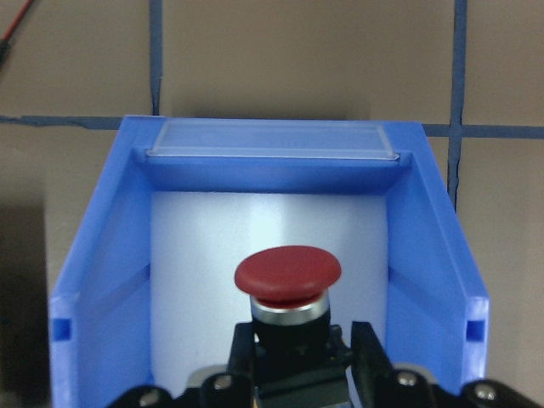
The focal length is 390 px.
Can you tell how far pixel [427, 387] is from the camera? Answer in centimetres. The depth is 10.9 cm.
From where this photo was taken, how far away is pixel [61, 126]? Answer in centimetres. 27.8 cm.
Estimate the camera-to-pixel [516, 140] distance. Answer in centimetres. Roughly 28.2 cm from the viewpoint.
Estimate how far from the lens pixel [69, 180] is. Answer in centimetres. Its depth is about 28.1 cm.
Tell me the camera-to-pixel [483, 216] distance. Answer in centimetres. About 28.8 cm.
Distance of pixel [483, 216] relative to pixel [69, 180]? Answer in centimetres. 30.0 cm
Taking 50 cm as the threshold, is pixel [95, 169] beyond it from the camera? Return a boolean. false
